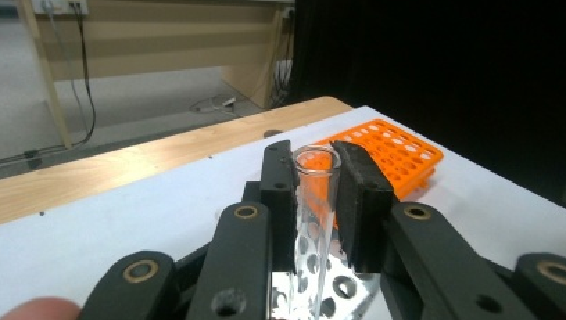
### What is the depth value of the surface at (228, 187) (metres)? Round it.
0.4 meters

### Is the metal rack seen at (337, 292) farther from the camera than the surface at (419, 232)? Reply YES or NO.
YES

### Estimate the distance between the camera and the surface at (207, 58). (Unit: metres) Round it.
1.6 meters

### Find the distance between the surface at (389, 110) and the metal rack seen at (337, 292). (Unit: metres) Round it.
1.2 meters

